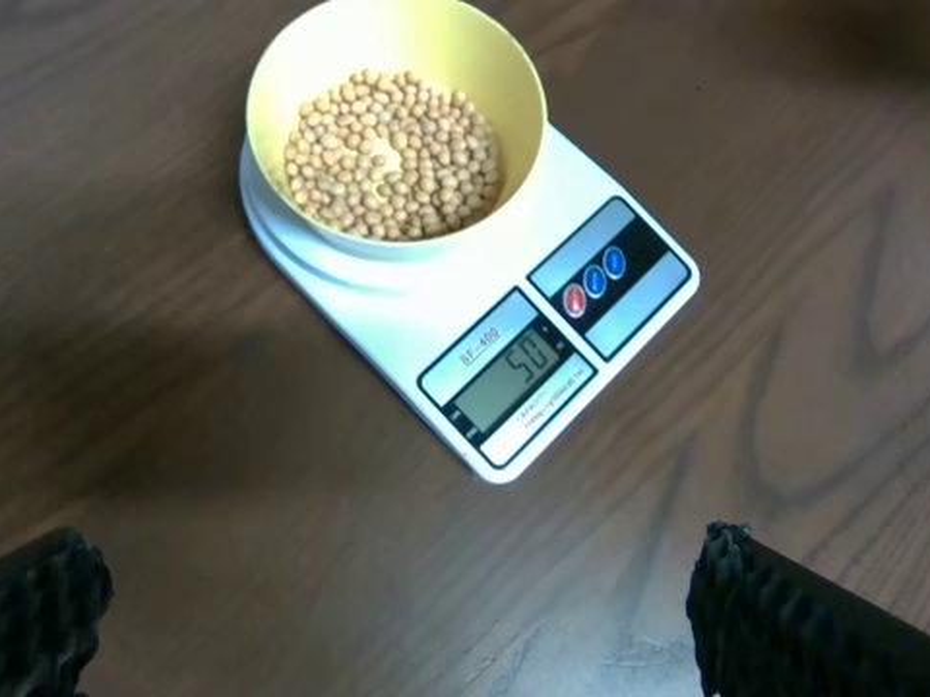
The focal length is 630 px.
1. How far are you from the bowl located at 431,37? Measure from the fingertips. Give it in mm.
263
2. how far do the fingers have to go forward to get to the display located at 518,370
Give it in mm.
182
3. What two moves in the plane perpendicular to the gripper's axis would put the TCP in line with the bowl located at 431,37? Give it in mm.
13 to the right / 74 up
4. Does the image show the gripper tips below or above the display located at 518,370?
below
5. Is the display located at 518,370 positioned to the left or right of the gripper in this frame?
right
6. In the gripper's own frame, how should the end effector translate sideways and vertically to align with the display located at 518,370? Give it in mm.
53 to the right / 63 down
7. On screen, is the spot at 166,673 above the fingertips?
no
